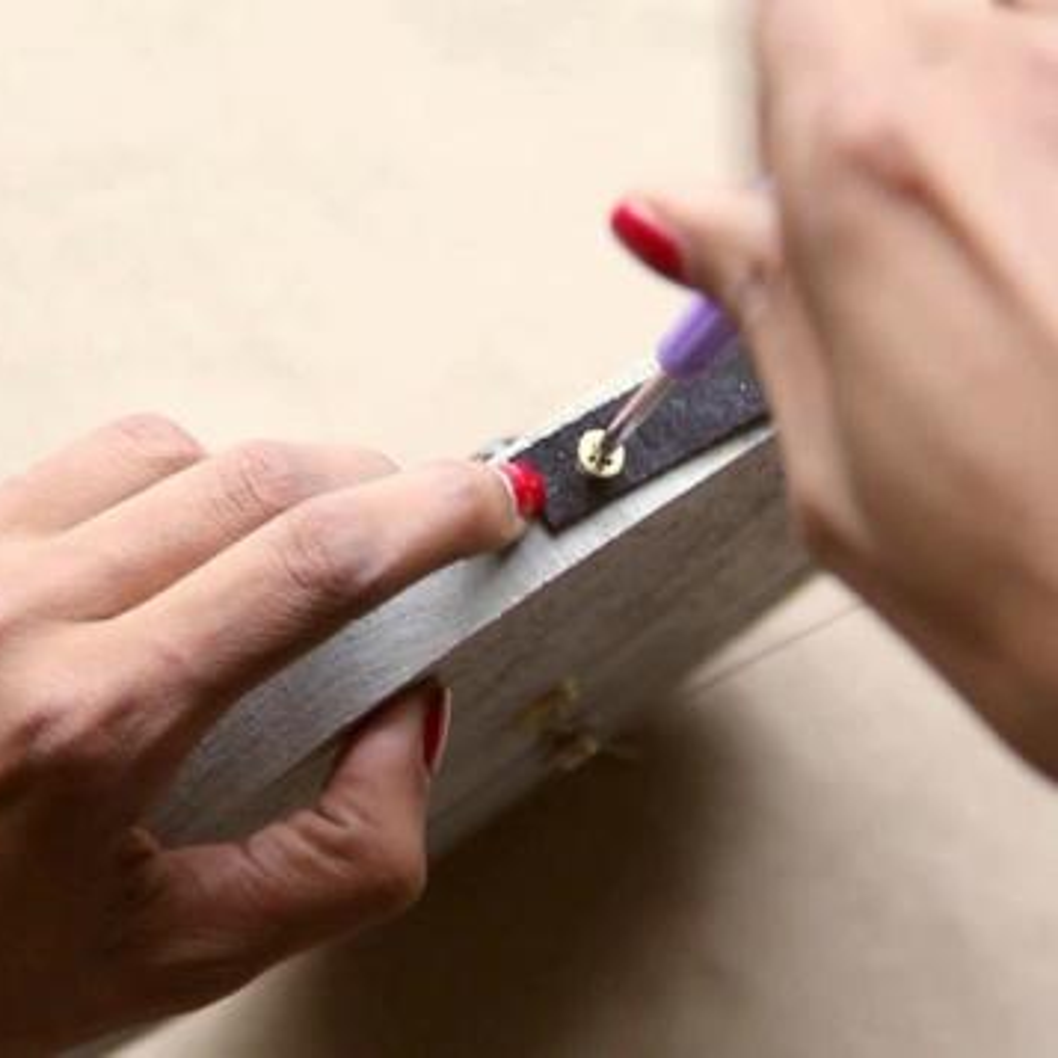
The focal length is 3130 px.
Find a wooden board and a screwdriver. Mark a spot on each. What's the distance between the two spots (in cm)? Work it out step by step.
Wooden board: pixel (517, 647), depth ≈ 57.2 cm
Screwdriver: pixel (674, 368), depth ≈ 52.5 cm
Difference across the image ≈ 5.4 cm
Depth difference = 57.2 - 52.5 = 4.7 cm
Distance = sqrt(difference across the image^2 + depth difference^2) = sqrt(5.4^2 + 4.7^2) = 7.2 cm
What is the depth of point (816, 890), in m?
0.705
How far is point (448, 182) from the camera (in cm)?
75.8
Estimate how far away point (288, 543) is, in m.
0.524
